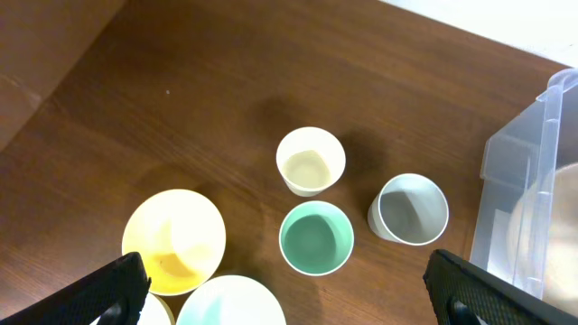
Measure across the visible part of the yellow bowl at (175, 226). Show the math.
Actual size: about 12.1 cm
Opposite edges: (147, 200), (206, 280)
Size in pixels = sqrt((206 - 147)^2 + (280 - 200)^2) = 99 px
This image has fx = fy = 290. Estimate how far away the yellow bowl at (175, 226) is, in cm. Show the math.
Depth = focal length * actual size / size in pixels = 290 * 12.1 / 99 = 35.4 cm
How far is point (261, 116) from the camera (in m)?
0.445
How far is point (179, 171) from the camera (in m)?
0.416
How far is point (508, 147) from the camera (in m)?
0.362
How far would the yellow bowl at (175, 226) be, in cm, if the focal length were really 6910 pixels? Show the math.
Depth = focal length * actual size / size in pixels = 6910 * 12.1 / 99 = 844.6 cm
